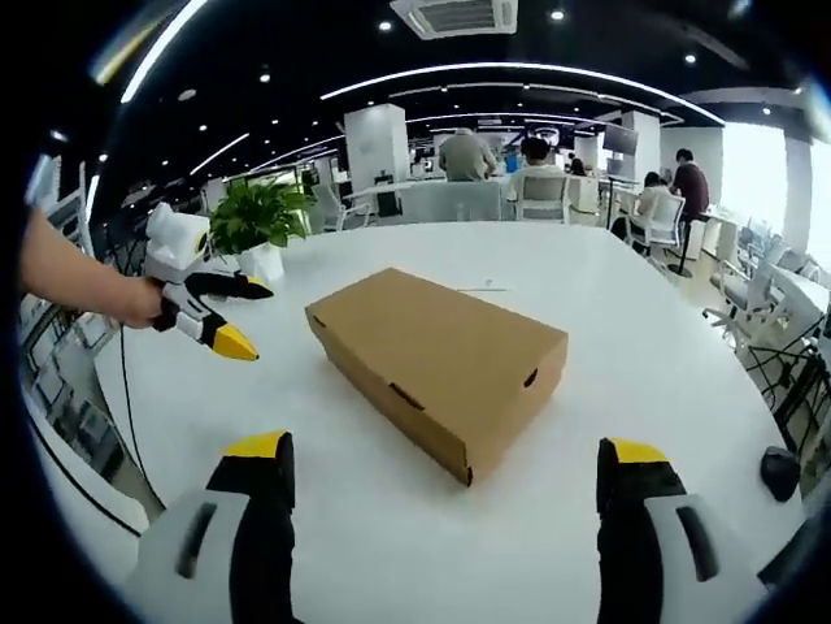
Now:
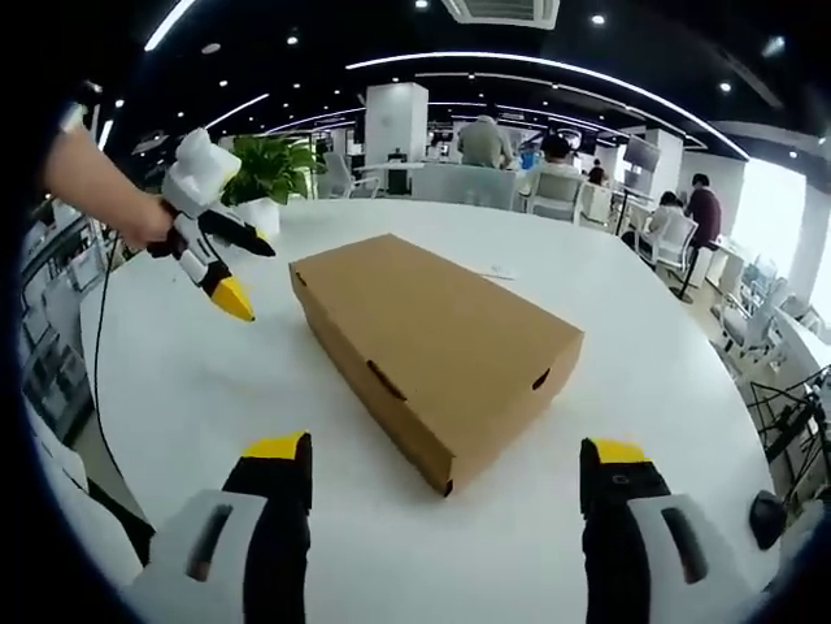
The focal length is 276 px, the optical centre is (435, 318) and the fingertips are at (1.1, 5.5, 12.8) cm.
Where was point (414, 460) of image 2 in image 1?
[437, 458]
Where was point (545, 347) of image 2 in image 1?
[534, 354]
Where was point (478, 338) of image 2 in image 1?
[476, 354]
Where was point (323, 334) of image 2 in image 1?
[346, 367]
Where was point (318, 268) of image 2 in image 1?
[332, 309]
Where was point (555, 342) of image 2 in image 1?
[542, 346]
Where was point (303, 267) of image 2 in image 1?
[318, 309]
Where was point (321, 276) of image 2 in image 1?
[337, 318]
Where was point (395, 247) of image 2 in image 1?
[397, 281]
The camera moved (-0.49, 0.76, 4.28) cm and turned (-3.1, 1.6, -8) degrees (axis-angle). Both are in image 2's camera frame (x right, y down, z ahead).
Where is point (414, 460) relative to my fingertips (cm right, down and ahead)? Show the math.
Same point in image 1: (437, 458)
Lens distortion: too large to triangulate
Estimated depth ≈ 19.0 cm
Right of the camera ≈ -1.6 cm
Down from the camera ≈ 10.9 cm
From the fingertips = (right, down, depth) − fingertips = (-1.6, 10.9, 19.0) − (1.1, 5.5, 12.8) = (-2.7, 5.4, 6.2) cm
Between the fingers? no
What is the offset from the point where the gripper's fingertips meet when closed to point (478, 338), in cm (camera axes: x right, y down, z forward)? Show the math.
Same point in image 1: (476, 354)
Lens distortion: small
With the camera's turn undone = (476, 354) rotated by (3.1, -1.6, 8) degrees = (464, 344)
Disparity in x = 464 − 478 = -14 px
Pixels from centre = 464 − 435 = 29 px
Depth = (focal length × move right − pixels from centre × move ahead) / disparity = (276 × (-0.49) − 29 × 4.28) / (-14) = (-135.24 − 124.12) / (-14) = -259.36 / (-14) = 18.5 cm
Right of the camera = (x − centre x) × depth / focal length = (478 − 435) × 18.5 / 276 = 2.9 cm
Down from the camera = (y − centre y) × depth / focal length = (338 − 318) × 18.5 / 276 = 1.3 cm
From the fingertips = (right, down, depth) − fingertips = (2.9, 1.3, 18.5) − (1.1, 5.5, 12.8) = (1.8, -4.2, 5.7) cm
Between the fingers? no
